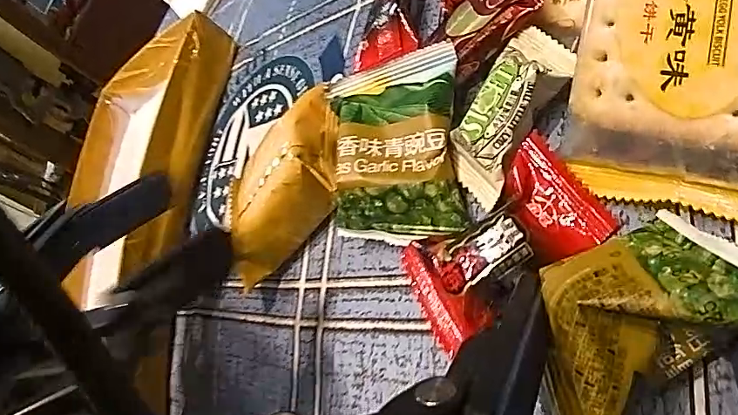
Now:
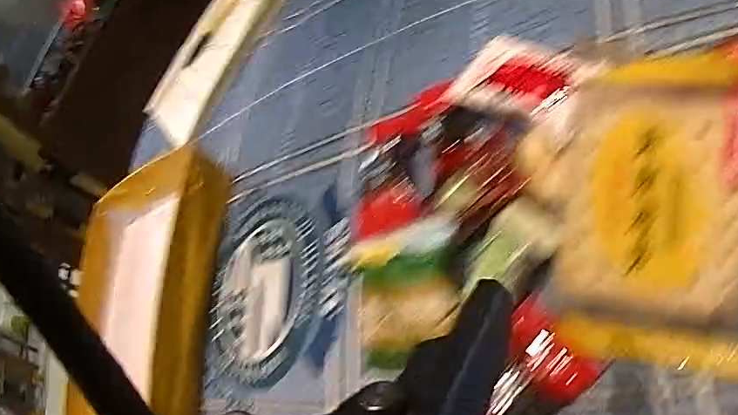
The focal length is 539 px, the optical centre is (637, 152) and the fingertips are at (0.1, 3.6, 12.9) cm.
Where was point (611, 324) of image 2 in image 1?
[634, 159]
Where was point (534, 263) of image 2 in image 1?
[545, 92]
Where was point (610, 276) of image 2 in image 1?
[636, 99]
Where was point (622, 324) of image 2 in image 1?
[648, 159]
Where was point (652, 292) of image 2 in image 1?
[688, 117]
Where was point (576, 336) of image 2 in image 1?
[589, 172]
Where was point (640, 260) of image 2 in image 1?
[675, 78]
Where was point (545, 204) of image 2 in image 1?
[566, 28]
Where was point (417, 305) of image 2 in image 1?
[407, 142]
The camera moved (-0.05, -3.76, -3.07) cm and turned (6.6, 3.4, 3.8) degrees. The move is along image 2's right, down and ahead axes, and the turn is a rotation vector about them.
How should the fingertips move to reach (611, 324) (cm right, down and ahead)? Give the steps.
In image 1: (634, 159)
Lens distortion: small
With the camera's turn undone = (634, 159) rotated by (-6.6, -3.4, -3.8) degrees = (604, 223)
Parallax in y = 223 − 324 = -101 px
Pixels from centre = 223 − 152 = 71 px
Depth = (focal length × move down − pixels from centre × move ahead) ÷ parallax = (539 × (-3.76) − 71 × (-3.07)) ÷ (-101) = (-2026.64 − (-217.97)) ÷ (-101) = -1808.67 ÷ (-101) = 17.9 cm
Right of the camera ≈ -0.9 cm
Down from the camera ≈ 5.9 cm
From the fingertips = (right, down, depth) − fingertips = (-0.9, 5.9, 17.9) − (0.1, 3.6, 12.9) = (-1.0, 2.3, 5.0) cm
Would the fingertips close on that exact spot? no
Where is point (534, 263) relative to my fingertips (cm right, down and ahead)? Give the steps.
In image 1: (545, 92)
Lens distortion: small
With the camera's turn undone = (545, 92) rotated by (-6.6, -3.4, -3.8) degrees = (511, 161)
Parallax in y = 161 − 263 = -102 px
Pixels from centre = 161 − 152 = 9 px
Depth = (focal length × move down − pixels from centre × move ahead) ÷ parallax = (539 × (-3.76) − 9 × (-3.07)) ÷ (-102) = (-2026.64 − (-27.63)) ÷ (-102) = -1999.01 ÷ (-102) = 19.6 cm
Right of the camera ≈ -3.9 cm
Down from the camera ≈ 4.1 cm
From the fingertips = (right, down, depth) − fingertips = (-3.9, 4.1, 19.6) − (0.1, 3.6, 12.9) = (-4.0, 0.5, 6.7) cm
Would the fingertips close on that exact spot? no
